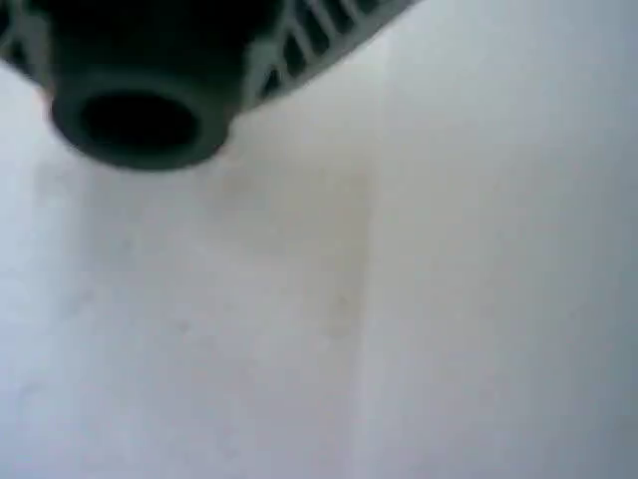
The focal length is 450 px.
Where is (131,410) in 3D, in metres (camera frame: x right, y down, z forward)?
(-0.066, 0.064, 0.164)

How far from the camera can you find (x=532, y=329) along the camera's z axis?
168 mm

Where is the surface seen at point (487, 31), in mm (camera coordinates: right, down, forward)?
(57, -66, 148)

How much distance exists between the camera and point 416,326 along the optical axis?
16.5 cm

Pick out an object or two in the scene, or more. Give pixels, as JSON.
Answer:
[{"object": "black sleeve", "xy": [141, 114]}]

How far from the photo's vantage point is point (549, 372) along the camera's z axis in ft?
0.564

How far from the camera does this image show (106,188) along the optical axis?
0.150 m

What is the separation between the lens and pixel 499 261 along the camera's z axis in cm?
16.3

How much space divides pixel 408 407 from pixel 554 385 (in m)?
0.057

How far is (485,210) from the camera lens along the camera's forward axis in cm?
15.9

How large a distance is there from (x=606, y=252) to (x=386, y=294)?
8.2cm

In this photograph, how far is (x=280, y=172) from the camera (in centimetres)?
15.2

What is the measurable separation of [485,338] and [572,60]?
0.101 m

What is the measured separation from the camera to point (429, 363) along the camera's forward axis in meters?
0.168

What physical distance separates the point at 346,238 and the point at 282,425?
2.92 inches
